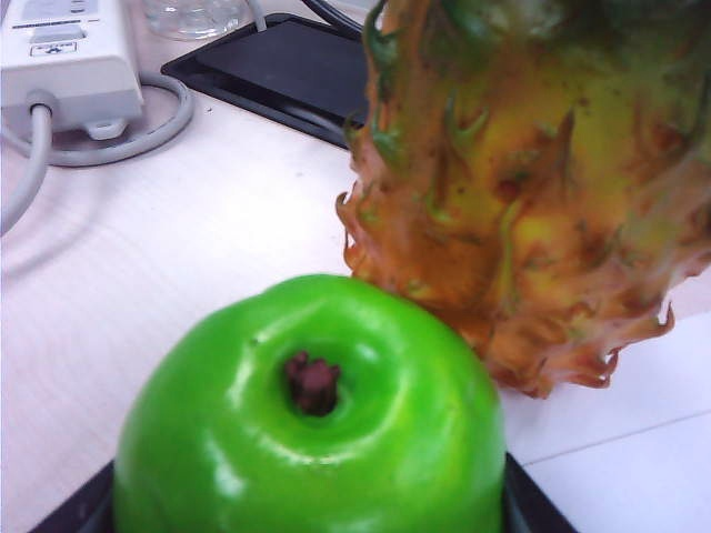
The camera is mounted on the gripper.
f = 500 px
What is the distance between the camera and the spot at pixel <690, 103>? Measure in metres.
0.079 m.
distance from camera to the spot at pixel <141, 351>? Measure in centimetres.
16.5 cm.
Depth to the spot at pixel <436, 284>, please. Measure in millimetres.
113 mm.
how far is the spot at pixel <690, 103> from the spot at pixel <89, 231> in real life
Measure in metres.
0.204 m.
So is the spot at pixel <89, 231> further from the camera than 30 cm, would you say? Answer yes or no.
No.
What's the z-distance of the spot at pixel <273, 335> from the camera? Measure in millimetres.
85 mm.
